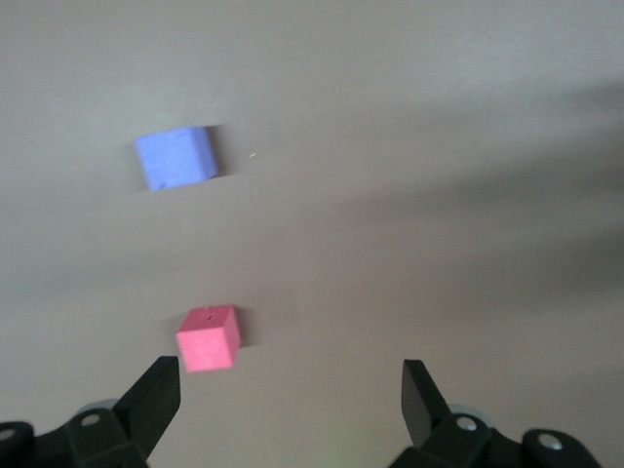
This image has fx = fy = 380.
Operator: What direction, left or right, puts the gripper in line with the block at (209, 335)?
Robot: left
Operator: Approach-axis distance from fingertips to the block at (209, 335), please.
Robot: 30.1 cm
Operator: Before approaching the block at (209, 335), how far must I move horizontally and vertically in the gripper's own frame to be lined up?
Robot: left: 12.3 cm / down: 8.7 cm
